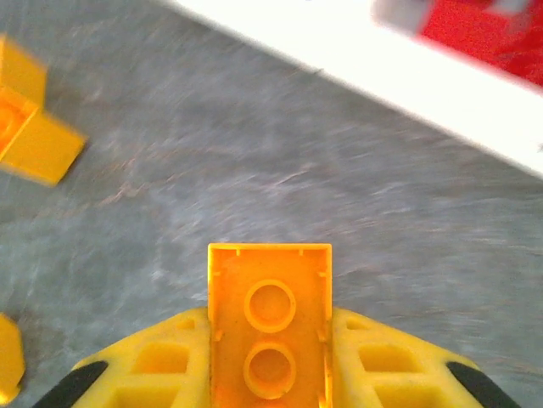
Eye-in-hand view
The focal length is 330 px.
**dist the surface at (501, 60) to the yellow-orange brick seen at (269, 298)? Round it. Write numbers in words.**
Sixteen centimetres.

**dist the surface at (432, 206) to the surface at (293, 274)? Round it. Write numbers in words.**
Twelve centimetres.

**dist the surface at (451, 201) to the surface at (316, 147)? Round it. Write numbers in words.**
Eight centimetres.

